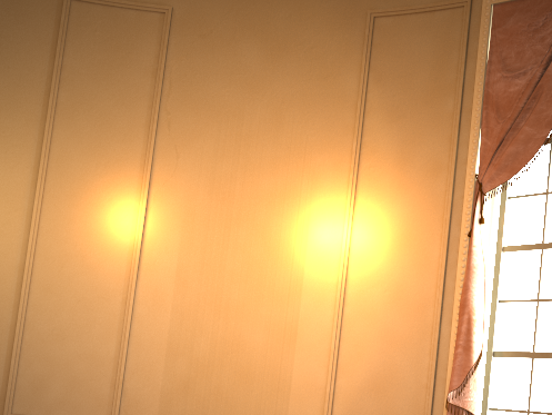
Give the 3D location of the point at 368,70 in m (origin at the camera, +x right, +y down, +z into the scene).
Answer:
(0.58, -0.85, 6.29)

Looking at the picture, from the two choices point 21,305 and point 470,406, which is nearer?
point 470,406

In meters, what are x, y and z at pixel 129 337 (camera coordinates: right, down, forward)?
(-0.94, 0.83, 6.30)

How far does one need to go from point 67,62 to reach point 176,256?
147 cm

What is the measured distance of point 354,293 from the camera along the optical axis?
598 centimetres

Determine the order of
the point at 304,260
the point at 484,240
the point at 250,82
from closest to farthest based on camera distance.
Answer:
the point at 484,240 → the point at 304,260 → the point at 250,82

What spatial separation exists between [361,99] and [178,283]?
164 centimetres

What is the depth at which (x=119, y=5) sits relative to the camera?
675 centimetres

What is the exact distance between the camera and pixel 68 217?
646 centimetres

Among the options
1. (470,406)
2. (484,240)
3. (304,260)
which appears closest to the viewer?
(470,406)

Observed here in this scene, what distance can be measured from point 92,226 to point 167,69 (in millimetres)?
1149

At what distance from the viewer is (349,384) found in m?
5.85

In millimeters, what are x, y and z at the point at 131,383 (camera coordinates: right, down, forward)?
(-919, 1116, 6237)

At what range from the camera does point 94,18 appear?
6.74m

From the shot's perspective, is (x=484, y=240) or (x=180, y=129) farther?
(x=180, y=129)

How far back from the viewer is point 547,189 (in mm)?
5613

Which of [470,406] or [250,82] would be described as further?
[250,82]

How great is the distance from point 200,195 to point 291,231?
0.66m

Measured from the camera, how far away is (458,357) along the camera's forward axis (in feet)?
17.4

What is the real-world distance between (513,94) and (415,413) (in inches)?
75.0

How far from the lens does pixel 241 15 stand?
22.0ft

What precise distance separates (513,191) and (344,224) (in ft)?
3.41

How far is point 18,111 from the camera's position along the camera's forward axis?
654cm
